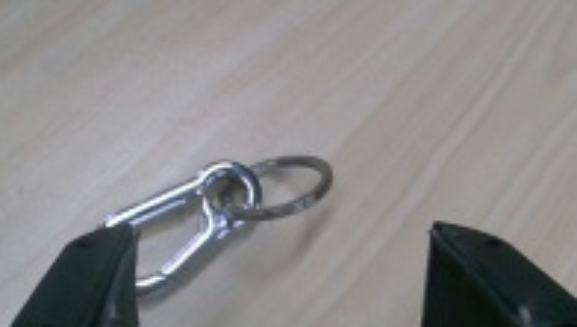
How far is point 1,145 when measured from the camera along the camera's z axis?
0.16 metres

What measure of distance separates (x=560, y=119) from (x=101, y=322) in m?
0.18

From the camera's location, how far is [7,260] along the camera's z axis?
0.15m

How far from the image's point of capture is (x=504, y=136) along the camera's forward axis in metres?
0.21

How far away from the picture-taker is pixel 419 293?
0.18m

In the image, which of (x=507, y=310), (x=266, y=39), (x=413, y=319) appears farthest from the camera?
(x=266, y=39)

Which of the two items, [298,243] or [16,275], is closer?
[16,275]

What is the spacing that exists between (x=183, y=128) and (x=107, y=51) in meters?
0.03

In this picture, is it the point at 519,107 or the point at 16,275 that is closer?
the point at 16,275

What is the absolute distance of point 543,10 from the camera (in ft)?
0.79

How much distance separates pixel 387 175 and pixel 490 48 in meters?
0.07

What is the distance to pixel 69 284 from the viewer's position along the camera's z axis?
82mm

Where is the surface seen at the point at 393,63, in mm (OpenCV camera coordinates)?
(32, -31, 211)

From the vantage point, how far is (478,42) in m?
0.23

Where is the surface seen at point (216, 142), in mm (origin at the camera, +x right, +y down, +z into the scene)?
(-21, -6, 181)

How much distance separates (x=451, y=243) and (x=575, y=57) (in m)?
0.16

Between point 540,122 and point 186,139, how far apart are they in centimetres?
11.4

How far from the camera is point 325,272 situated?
172 mm

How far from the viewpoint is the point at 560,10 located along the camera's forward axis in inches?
9.54

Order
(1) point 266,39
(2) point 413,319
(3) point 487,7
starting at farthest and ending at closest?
(3) point 487,7, (1) point 266,39, (2) point 413,319

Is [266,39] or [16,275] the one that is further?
[266,39]

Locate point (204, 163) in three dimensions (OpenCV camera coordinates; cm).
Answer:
(-2.4, 0.0, 17.7)

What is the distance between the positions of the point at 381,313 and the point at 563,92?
0.10m
